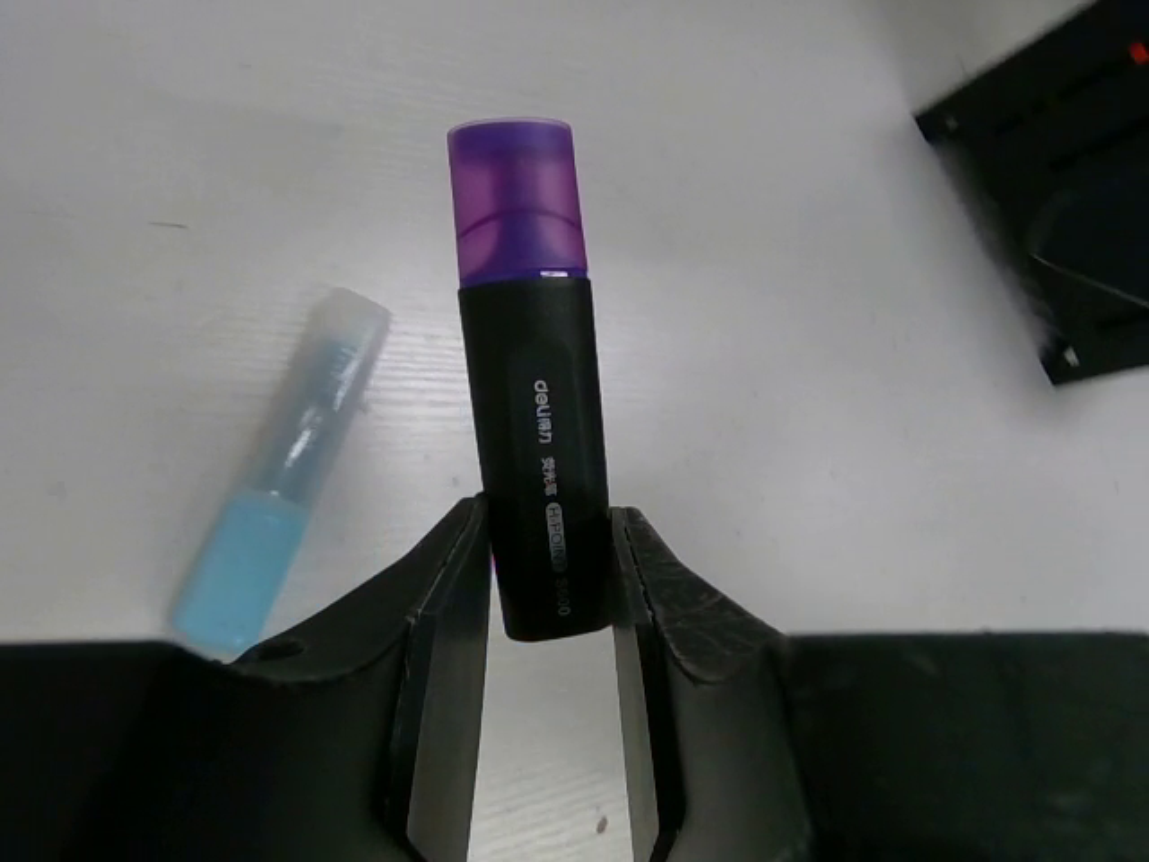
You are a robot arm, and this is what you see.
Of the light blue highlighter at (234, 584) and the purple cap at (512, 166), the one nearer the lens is the purple cap.
